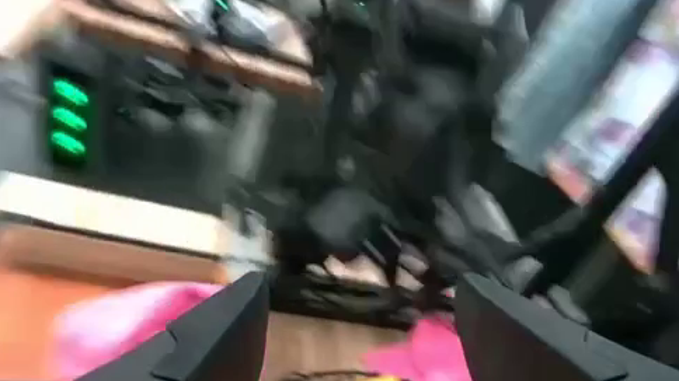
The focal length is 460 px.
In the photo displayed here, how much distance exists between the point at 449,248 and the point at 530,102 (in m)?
3.015

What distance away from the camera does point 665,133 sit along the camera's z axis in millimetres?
551

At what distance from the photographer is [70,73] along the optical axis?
1750 mm

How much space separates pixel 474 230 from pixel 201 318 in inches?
12.89

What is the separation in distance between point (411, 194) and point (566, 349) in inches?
12.55

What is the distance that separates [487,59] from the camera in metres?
0.337

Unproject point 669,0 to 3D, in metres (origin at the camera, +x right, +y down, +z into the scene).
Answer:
(1.610, -0.924, 2.300)

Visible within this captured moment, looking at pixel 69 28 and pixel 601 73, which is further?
pixel 601 73

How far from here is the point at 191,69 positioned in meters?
1.399

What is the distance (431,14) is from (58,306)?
46.4 centimetres

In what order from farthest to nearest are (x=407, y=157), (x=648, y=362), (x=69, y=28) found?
(x=69, y=28), (x=407, y=157), (x=648, y=362)

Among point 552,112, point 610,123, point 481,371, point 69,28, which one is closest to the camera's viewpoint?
point 481,371

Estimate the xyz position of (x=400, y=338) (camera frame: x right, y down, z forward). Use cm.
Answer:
(8.5, 20.7, 62.7)

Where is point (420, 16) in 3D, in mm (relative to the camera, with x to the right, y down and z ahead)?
(56, -122, 325)

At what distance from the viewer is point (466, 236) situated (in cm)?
37.3

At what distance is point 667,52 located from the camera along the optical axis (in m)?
2.237

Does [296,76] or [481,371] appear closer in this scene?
[481,371]

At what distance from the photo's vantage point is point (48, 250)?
0.505m

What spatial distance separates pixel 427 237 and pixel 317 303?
25.9 cm

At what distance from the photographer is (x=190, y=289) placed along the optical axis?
1.600 ft

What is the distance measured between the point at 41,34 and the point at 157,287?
98.0 cm

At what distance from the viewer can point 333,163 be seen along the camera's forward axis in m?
0.515

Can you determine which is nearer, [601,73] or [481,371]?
[481,371]
